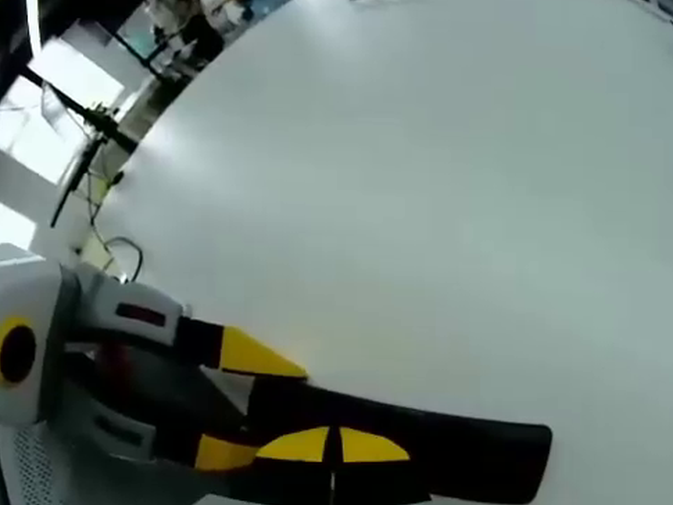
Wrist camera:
- camera to the white desk seen at [466, 181] distance pls
Options: 3 inches | 6 inches
- 6 inches
- Let me check the distance from the remote seen at [437, 447] to the white desk seen at [466, 181].
Options: 6 inches | 3 inches | 2 inches | 11 inches
- 6 inches
- how far the surface at [312, 347] from the surface at [305, 81]
Options: 4 inches | 7 inches | 12 inches | 19 inches
- 12 inches
